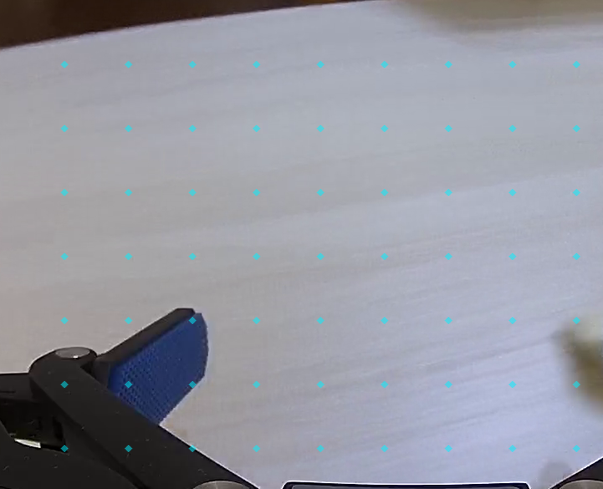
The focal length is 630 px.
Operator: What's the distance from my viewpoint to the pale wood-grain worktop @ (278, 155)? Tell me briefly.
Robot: Looks like 27.1 centimeters.
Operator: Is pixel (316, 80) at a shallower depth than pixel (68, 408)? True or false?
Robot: false
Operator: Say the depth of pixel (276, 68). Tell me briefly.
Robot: Looks like 32.2 centimeters.
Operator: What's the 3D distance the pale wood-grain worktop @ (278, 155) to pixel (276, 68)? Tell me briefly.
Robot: About 7.4 centimeters.
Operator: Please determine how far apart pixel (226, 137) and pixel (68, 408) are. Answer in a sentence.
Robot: The distance is about 21.1 centimeters.
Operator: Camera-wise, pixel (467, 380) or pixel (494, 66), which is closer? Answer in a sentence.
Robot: Pixel (467, 380) is closer to the camera.
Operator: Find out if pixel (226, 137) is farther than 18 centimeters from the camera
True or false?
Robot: true
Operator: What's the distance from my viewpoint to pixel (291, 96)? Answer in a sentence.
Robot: It's 30.3 centimeters away.
